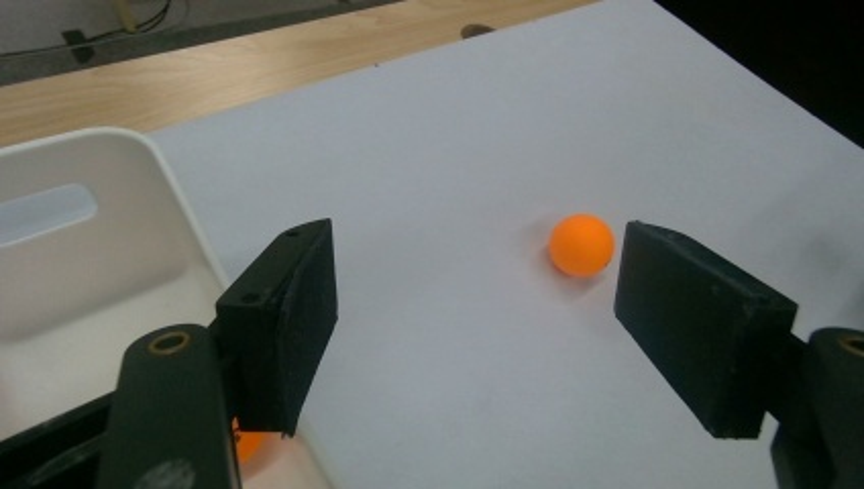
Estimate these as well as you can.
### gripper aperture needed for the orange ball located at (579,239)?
0.038 m

